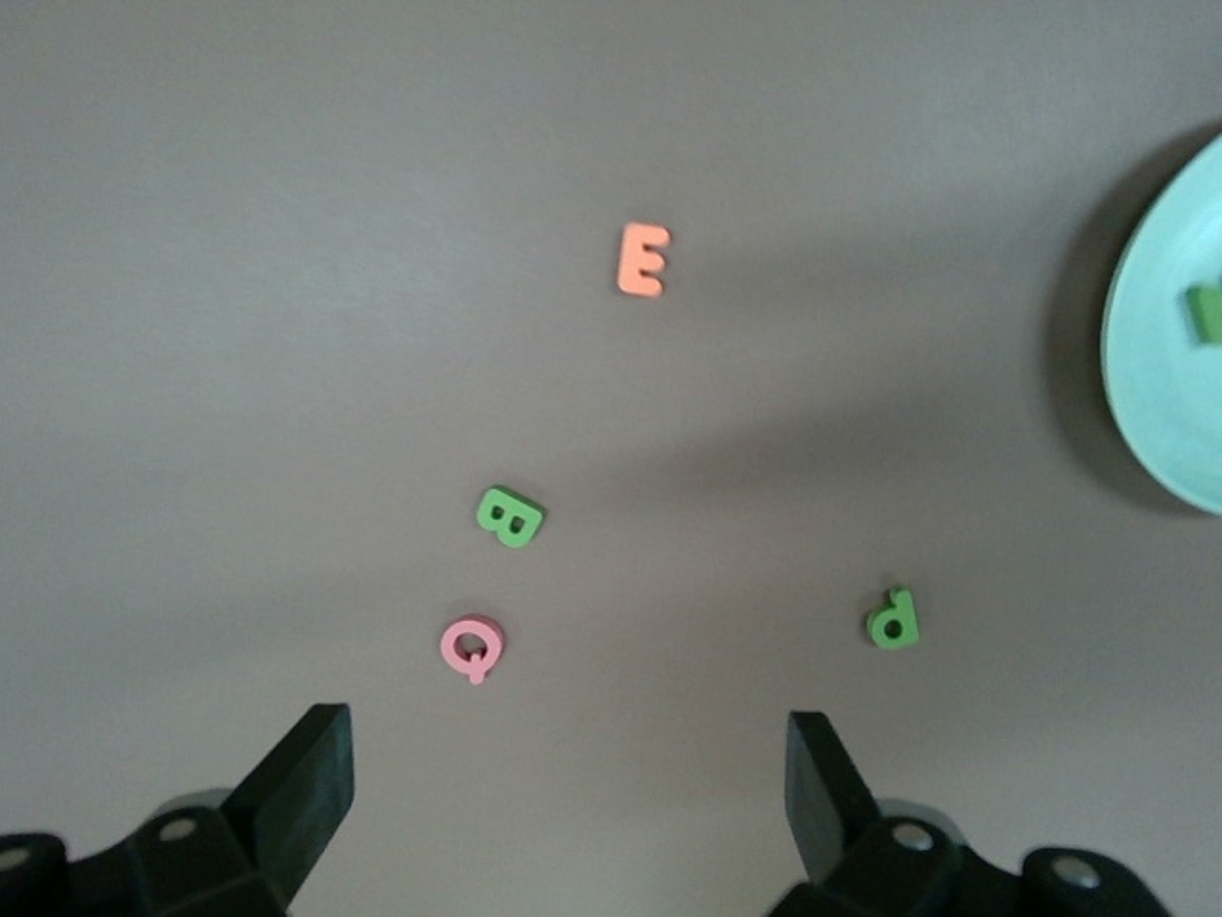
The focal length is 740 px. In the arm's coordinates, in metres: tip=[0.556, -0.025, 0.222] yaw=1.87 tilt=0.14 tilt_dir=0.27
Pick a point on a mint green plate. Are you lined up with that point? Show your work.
Mint green plate: at (1165, 383)
Where the gripper would land: (598, 488)
Offset right in the picture ~ 0.285 m
Offset up in the picture ~ 0.051 m
Picture right, in the arm's axes = (cos(yaw), sin(yaw)) = (cos(1.87), sin(1.87)) = (-0.295, 0.956)
Picture up, in the arm's axes = (-sin(yaw), cos(yaw)) = (-0.956, -0.295)
Move = offset right * picture right + offset up * picture up = 0.285 * (-0.295, 0.956) + 0.051 * (-0.956, -0.295) = (-0.133, 0.257) m
Goal = tip + move = (0.556, -0.025) + (-0.133, 0.257) = (0.423, 0.232) m
Length of the move = sqrt((-0.133)**2 + 0.257**2) = 0.289 m
Lined up (within 0.02 m)? 0.289 >= 0.02, so no
